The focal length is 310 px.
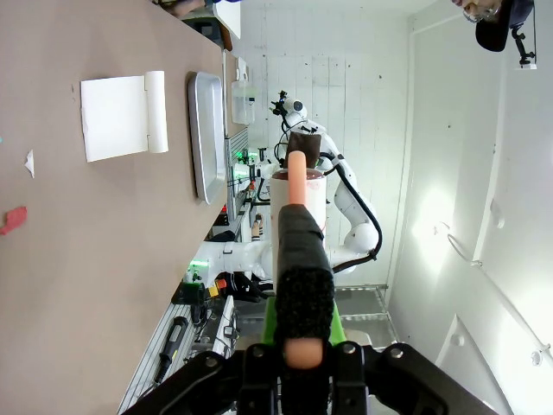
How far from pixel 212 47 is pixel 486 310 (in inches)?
99.83

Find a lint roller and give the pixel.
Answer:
(298, 186)

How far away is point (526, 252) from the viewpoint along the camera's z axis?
1.61 meters

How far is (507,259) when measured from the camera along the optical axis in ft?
5.98

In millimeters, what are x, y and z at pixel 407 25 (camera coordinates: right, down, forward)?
(1677, -2388, 3278)

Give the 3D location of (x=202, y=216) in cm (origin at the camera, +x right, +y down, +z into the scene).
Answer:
(-21.0, 1.2, 88.1)

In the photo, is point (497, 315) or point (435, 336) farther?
point (435, 336)

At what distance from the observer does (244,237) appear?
2.45 metres

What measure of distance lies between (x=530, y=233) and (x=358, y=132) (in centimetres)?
252.8

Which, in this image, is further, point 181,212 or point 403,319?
point 403,319

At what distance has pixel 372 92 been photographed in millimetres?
3598

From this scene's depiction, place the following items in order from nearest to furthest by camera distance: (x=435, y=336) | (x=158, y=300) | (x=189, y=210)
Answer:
(x=158, y=300) → (x=189, y=210) → (x=435, y=336)

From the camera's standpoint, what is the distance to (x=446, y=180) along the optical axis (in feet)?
9.18

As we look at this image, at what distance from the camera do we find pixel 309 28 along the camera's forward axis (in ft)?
11.29

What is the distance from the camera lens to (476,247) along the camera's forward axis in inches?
86.93

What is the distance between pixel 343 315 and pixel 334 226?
3.911ft

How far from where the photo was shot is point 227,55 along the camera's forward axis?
1892 millimetres

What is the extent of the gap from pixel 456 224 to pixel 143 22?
2894 mm
